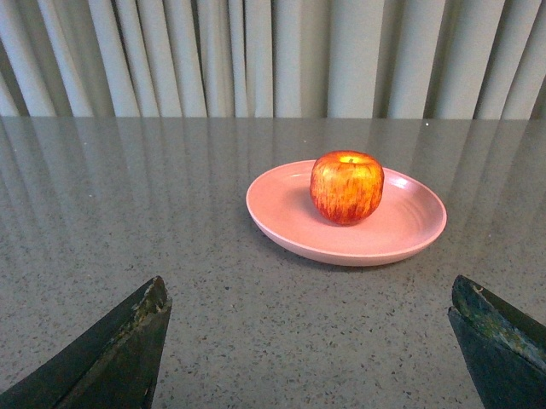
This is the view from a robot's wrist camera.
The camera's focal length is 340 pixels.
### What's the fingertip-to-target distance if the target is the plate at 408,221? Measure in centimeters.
approx. 26.2 centimetres

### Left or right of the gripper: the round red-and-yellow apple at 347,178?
right

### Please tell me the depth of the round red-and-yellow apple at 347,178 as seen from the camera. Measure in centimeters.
approx. 29.3 centimetres

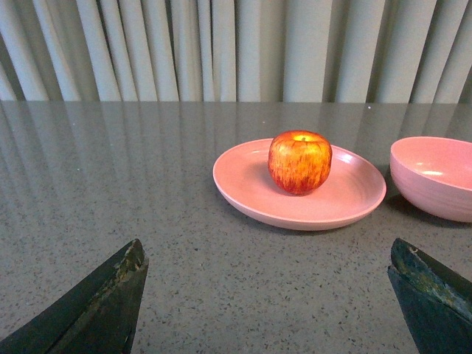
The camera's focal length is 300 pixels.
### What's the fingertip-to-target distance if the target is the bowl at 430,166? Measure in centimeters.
approx. 35.2 centimetres

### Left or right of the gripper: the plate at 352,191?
right

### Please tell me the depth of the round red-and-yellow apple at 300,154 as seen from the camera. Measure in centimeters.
approx. 29.3 centimetres

